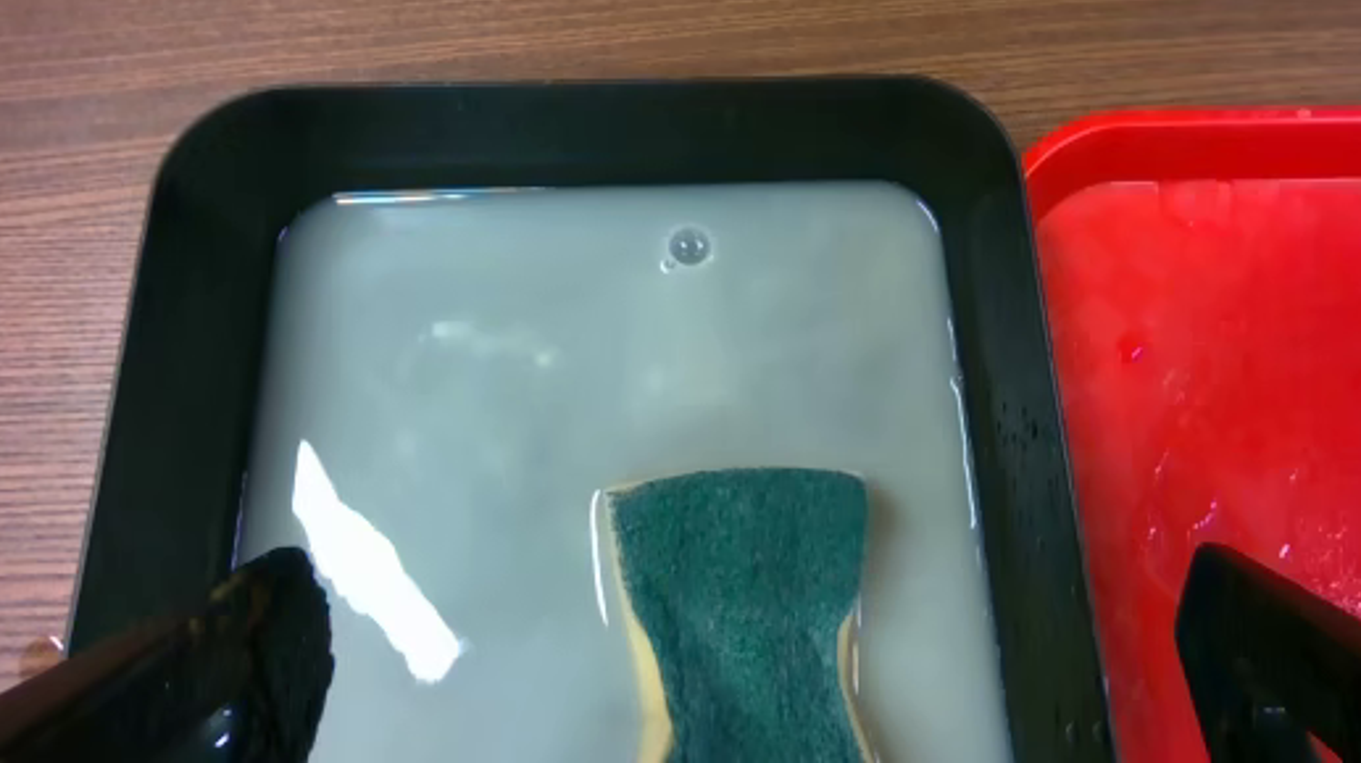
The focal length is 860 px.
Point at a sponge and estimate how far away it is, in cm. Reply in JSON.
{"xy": [738, 540], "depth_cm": 17.6}
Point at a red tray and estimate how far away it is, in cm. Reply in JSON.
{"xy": [1317, 264], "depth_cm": 22.9}
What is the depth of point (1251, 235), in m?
0.230
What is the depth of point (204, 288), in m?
0.187
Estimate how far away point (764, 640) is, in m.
0.172
